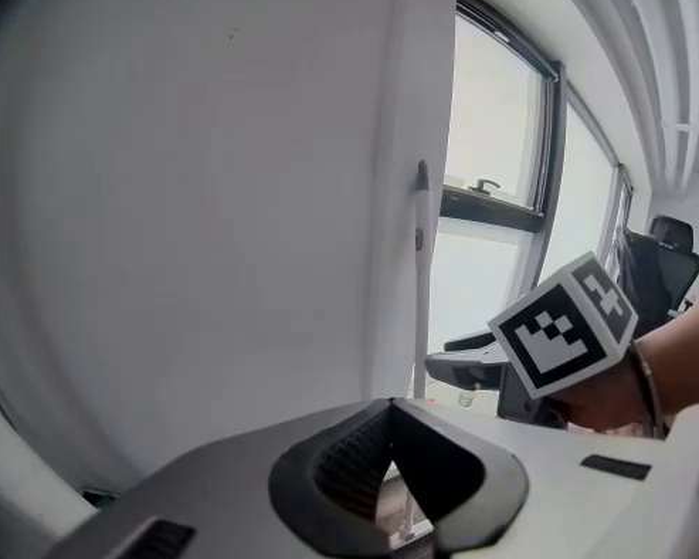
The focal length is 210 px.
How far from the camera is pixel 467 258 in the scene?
2.549 feet

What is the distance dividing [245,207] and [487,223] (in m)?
0.789

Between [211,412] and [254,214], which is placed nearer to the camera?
[254,214]

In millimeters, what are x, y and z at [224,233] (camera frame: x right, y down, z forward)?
(-150, -55, 243)

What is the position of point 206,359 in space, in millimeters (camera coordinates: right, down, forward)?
(-219, 117, 289)

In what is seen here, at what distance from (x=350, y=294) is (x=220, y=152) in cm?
24.6

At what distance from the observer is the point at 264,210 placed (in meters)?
0.247

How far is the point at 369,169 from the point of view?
26.0cm

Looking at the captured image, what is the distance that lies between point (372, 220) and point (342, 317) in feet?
0.490

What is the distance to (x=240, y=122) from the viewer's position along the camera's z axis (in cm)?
20.4

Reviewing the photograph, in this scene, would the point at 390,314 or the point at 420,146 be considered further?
the point at 390,314

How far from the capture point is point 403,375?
400 millimetres

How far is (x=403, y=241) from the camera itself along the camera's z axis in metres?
0.298

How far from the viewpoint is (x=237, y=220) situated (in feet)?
0.796

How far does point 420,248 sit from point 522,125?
0.979 metres

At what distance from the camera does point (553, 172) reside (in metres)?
0.663

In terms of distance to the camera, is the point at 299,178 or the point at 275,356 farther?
the point at 275,356
